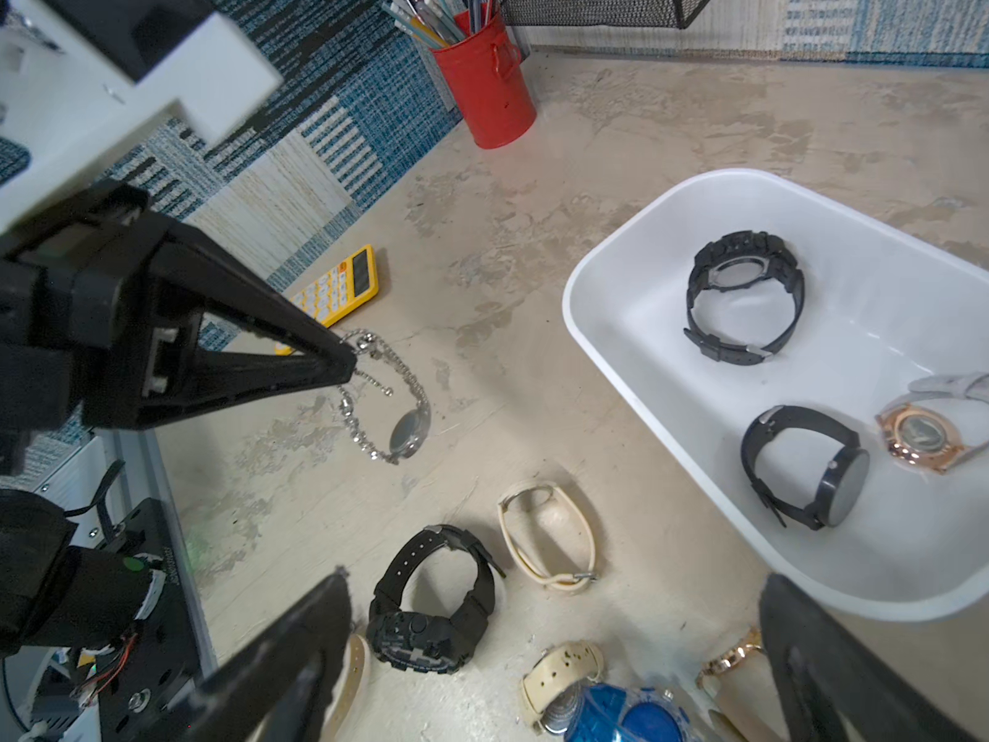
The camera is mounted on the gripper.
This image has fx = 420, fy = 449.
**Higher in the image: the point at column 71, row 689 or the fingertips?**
the fingertips

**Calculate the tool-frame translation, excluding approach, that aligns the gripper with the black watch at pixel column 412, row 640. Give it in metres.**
0.077 m left; 0.129 m down

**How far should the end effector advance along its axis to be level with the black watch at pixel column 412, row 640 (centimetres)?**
about 7.3 cm

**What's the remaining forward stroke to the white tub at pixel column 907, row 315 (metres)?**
about 0.165 m

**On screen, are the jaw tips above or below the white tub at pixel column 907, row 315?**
below

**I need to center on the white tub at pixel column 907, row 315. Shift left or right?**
right

